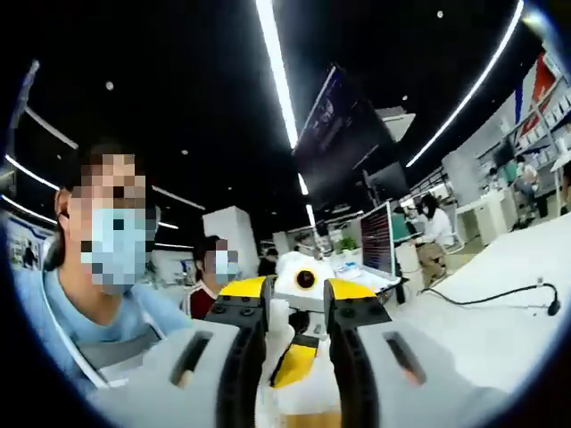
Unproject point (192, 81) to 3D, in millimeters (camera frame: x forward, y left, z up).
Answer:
(1774, 1272, 1476)

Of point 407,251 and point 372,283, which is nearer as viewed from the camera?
point 372,283

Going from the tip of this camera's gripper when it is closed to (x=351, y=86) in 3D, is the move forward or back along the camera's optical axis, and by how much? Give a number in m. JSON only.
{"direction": "forward", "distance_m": 0.396}

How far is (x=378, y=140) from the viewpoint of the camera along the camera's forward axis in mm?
501

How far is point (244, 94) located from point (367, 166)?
7.372 ft

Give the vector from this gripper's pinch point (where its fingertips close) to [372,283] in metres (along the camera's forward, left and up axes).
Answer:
(0.429, -0.254, -0.228)

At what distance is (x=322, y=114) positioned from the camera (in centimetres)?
71.9

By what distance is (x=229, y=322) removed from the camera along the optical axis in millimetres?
60

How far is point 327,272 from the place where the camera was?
0.213 m

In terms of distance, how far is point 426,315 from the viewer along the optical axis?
36.1cm

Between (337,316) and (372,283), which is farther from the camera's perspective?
(372,283)

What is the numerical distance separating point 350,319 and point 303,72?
2548mm

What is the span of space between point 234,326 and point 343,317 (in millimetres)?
43

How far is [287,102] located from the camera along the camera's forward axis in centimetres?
209.5

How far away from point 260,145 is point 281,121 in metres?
0.678

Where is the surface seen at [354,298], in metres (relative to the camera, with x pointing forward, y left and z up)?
(0.078, -0.029, -0.047)

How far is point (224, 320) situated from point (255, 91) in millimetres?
2630

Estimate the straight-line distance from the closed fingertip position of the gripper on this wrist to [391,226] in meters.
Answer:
0.492

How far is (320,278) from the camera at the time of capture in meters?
0.206

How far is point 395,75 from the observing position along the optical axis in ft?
6.750

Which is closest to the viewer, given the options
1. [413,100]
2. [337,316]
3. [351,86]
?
[337,316]

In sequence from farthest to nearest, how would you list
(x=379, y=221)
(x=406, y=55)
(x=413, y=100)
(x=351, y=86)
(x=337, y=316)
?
(x=413, y=100)
(x=406, y=55)
(x=379, y=221)
(x=351, y=86)
(x=337, y=316)

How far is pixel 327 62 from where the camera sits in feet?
6.176

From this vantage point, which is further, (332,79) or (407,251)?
(407,251)

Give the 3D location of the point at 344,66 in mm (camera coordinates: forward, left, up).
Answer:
(1946, -658, 1726)

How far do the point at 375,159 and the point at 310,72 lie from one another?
6.858 ft

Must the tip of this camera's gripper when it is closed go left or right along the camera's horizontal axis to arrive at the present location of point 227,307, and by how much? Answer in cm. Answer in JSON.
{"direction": "left", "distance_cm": 4.1}
